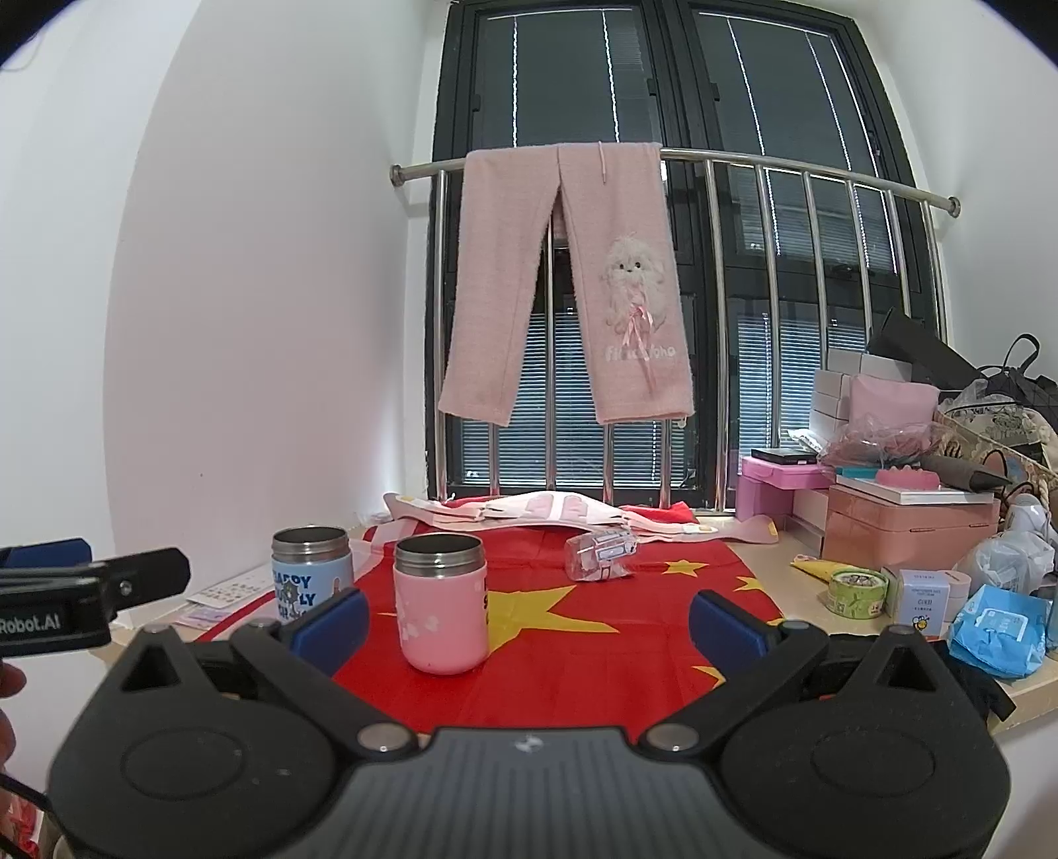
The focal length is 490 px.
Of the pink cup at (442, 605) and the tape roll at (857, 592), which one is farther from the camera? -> The tape roll.
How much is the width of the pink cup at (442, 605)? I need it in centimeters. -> 8.1 centimeters.
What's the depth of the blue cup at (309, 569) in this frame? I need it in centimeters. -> 41.4 centimeters.
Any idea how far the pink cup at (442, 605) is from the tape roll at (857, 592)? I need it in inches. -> 18.1 inches.
